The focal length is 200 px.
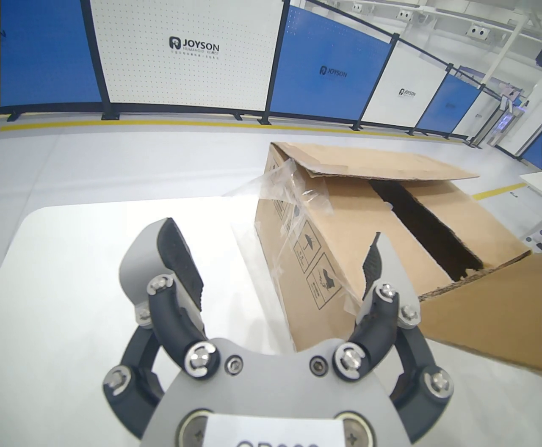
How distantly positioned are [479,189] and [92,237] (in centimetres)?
376.9

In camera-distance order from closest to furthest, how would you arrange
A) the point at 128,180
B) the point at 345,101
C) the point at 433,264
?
the point at 433,264, the point at 128,180, the point at 345,101

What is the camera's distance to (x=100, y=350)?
0.20 meters

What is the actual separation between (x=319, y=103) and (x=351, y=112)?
57.3cm

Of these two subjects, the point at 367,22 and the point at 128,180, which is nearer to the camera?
the point at 128,180

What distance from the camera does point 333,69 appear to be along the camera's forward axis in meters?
2.23

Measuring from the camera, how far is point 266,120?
2342 mm

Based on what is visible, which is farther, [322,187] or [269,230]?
[269,230]

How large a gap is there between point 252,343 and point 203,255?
0.14 metres

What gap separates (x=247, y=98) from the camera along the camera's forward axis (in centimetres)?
211.6

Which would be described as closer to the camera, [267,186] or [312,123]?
[267,186]

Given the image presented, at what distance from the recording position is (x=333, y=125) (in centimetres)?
284.1

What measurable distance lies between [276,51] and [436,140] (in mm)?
3516

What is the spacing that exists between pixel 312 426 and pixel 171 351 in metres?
0.05

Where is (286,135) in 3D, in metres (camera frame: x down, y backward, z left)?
(-0.984, -2.231, -0.116)

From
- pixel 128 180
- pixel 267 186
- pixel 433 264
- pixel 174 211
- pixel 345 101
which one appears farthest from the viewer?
pixel 345 101

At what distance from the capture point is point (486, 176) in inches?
117.31

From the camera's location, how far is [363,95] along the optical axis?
261.0 centimetres

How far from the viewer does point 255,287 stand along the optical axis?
11.68 inches

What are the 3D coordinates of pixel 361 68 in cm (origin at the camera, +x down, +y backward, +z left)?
(-186.7, -233.4, -103.2)

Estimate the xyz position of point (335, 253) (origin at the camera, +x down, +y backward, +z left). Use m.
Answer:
(0.024, -0.164, -0.048)

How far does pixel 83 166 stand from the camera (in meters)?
1.20

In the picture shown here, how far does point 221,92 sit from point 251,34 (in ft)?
1.82
